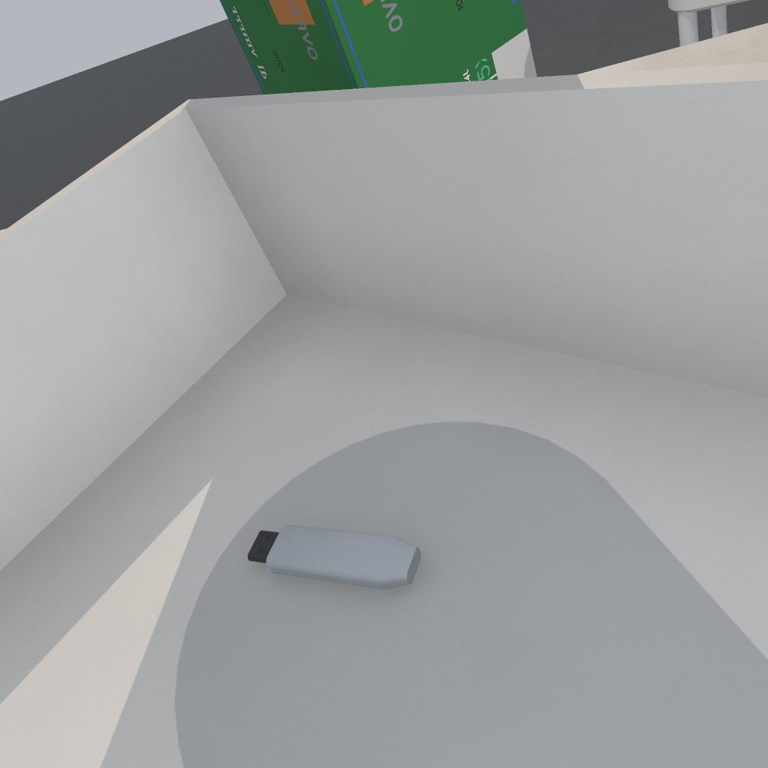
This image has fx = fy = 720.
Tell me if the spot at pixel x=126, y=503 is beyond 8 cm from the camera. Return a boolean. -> true
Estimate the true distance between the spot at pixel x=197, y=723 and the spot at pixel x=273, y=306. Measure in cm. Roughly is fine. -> Estimated: 15 cm.
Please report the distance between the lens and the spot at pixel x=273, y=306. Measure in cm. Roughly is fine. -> That's 26 cm.
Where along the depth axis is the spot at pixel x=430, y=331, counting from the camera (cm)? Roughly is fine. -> The camera is 22 cm from the spot at pixel x=430, y=331.
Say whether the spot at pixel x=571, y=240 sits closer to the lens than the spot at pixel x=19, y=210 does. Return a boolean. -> true
